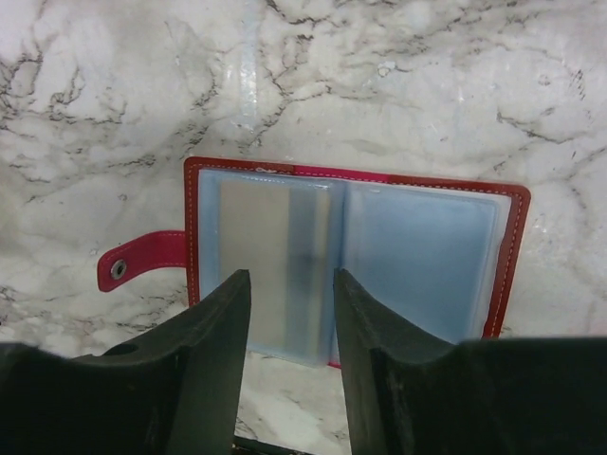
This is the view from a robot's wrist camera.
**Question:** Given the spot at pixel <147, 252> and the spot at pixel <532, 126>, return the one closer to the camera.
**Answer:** spot at pixel <532, 126>

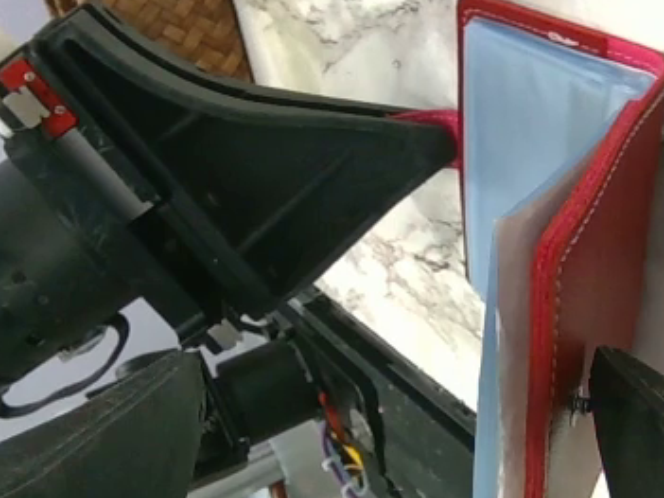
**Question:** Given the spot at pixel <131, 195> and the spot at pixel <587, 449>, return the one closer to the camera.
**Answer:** spot at pixel <587, 449>

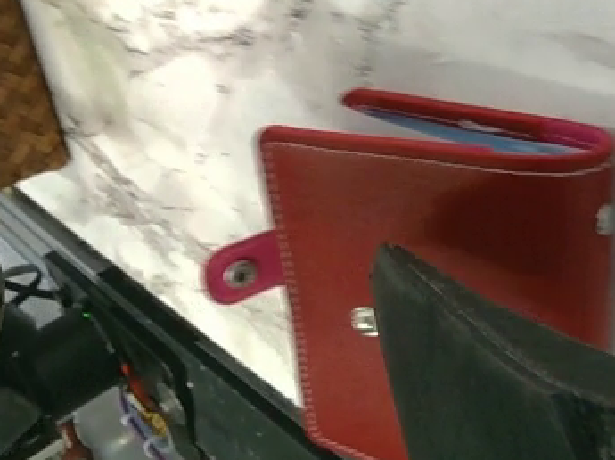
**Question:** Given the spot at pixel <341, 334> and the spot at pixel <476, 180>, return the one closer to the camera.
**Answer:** spot at pixel <476, 180>

